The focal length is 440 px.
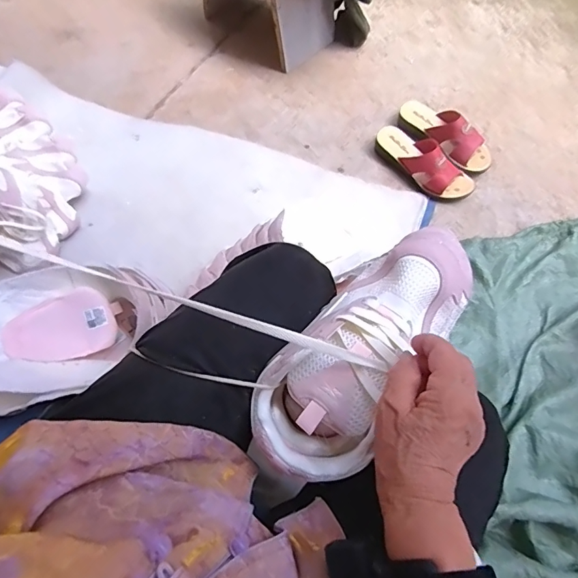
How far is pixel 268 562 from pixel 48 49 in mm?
1284

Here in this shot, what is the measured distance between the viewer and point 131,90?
1049mm

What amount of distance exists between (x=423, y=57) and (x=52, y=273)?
1.029 metres

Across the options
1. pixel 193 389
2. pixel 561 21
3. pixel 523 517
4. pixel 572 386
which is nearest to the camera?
pixel 193 389

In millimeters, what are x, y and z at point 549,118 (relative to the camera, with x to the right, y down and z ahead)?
(610, -398, 1032)

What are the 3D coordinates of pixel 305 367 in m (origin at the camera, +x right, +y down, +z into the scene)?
(0.013, 0.066, 0.370)

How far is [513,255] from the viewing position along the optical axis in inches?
33.97

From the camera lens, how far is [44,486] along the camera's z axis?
0.955 ft

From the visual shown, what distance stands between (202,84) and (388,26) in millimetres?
521

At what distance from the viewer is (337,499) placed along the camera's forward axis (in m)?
0.364

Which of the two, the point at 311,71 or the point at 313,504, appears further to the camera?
the point at 311,71

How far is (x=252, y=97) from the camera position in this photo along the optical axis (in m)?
1.046

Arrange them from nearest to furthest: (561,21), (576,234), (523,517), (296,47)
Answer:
(523,517), (576,234), (296,47), (561,21)

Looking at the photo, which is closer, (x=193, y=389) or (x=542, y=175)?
(x=193, y=389)

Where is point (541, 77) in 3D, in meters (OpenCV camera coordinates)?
(0.630, -0.528, 1.101)

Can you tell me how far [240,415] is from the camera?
0.389m

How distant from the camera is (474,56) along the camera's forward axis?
113.5 cm

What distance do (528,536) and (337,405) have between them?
1.692 ft

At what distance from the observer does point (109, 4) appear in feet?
3.878

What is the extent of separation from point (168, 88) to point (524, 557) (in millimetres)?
1159

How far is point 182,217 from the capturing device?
3.090 ft

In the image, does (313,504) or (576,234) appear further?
(576,234)

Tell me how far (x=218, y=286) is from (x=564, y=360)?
2.232 feet
